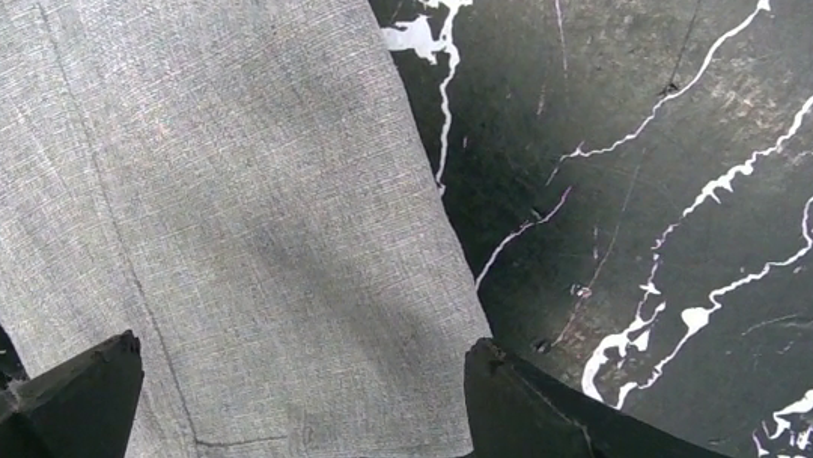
Q: lateral offset of the cloth near <128, 73> from the end effector's fingertips. Answer in cm. Round it.

left by 5

how far ahead of the gripper tips is the cloth near <128, 73> along its axis
Answer in cm. Round it. Digits only.

9

